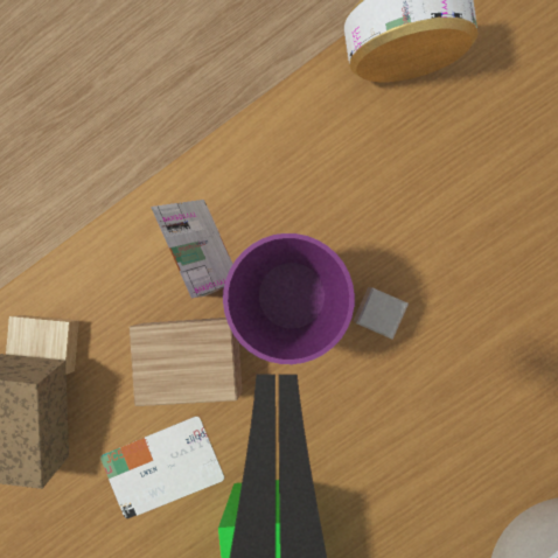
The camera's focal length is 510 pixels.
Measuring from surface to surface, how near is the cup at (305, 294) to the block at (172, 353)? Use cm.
1.3 centimetres.
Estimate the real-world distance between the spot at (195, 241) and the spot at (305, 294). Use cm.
9.2 centimetres.
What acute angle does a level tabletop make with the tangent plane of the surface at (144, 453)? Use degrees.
0 deg.
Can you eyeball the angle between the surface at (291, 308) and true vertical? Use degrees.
90 deg.
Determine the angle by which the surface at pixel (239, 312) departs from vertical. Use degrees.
9 deg.
